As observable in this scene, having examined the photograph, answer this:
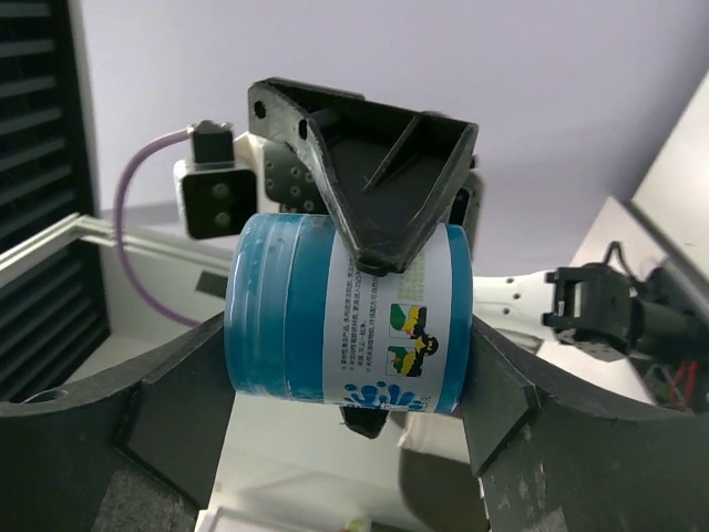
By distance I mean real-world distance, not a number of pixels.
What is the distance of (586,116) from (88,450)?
0.711m

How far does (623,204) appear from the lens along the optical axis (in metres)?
0.648

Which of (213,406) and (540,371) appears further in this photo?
(213,406)

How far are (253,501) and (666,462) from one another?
11.997 ft

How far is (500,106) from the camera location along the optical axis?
2.094 feet

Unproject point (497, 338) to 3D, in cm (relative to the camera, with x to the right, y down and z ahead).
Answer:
(3.5, 2.0, 11.3)

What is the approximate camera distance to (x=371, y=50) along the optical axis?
62.5 cm

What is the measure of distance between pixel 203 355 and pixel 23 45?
3451mm

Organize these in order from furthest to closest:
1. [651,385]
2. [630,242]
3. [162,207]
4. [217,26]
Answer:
[162,207], [217,26], [630,242], [651,385]

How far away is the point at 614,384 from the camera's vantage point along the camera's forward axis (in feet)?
1.820

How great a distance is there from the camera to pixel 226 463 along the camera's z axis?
332.9 cm

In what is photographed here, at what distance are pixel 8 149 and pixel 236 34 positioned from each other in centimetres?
289.6

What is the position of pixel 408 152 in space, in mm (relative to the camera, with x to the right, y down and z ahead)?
(17, -43, 171)

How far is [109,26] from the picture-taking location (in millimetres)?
663

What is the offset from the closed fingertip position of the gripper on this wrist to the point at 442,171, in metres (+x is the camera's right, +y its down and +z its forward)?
(0.034, -0.052, 0.009)

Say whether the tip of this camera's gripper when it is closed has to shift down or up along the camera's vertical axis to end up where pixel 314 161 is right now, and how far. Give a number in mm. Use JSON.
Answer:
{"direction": "up", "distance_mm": 57}

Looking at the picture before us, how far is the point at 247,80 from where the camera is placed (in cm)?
67.1

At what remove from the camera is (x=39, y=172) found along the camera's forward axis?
2992 mm

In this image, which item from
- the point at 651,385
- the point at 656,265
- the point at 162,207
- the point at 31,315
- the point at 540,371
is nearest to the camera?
the point at 540,371

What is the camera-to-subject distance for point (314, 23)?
2.029 feet

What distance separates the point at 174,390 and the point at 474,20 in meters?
0.641

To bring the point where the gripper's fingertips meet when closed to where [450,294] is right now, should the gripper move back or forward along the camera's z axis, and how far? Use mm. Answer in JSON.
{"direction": "back", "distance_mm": 28}

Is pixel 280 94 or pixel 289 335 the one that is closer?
pixel 289 335

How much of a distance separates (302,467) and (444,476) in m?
1.963

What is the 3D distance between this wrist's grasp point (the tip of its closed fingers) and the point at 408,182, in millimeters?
53

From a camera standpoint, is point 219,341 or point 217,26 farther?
point 217,26

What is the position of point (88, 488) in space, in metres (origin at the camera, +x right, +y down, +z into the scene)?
(-0.043, 0.035, 0.066)
